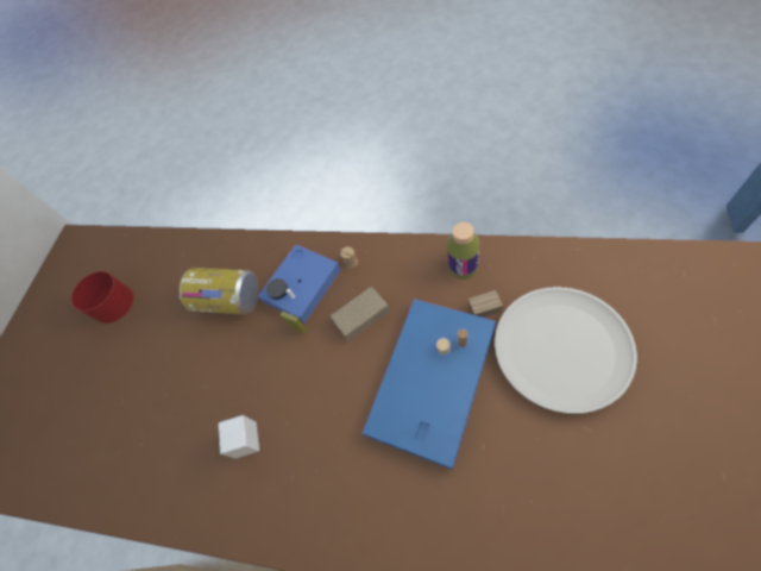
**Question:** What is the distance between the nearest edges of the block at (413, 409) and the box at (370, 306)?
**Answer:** 0.036 m.

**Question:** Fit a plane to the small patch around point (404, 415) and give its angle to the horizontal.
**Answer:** 0°.

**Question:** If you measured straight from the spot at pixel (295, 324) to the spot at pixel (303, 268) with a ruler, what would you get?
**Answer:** 0.112 m.

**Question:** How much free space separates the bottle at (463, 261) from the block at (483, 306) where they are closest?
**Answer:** 0.046 m.

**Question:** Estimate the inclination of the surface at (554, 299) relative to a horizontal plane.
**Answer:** 30°.

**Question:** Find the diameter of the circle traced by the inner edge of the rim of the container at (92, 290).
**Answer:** 0.077 m.

